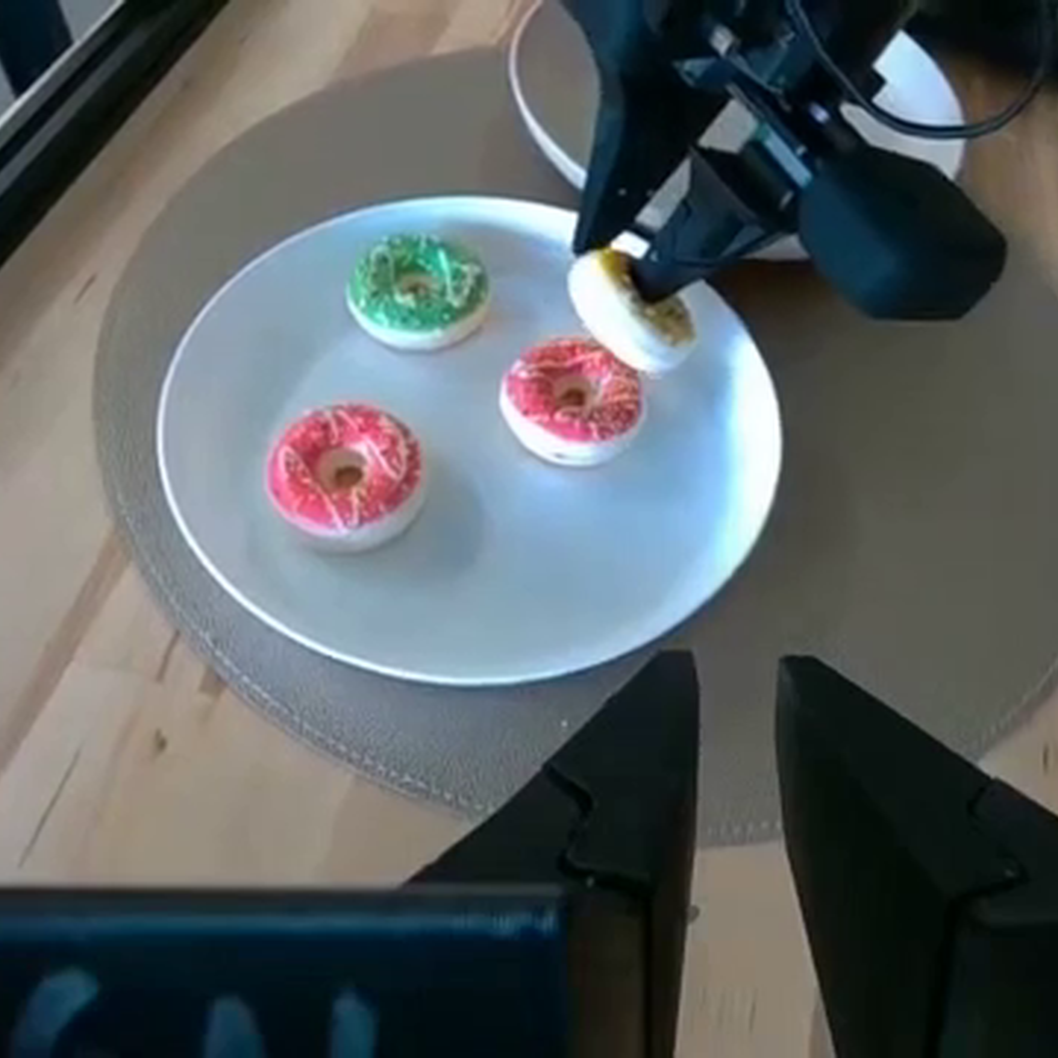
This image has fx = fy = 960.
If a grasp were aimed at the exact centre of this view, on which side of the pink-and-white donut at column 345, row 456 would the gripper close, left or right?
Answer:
right
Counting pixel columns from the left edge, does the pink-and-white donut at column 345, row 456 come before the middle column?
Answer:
yes
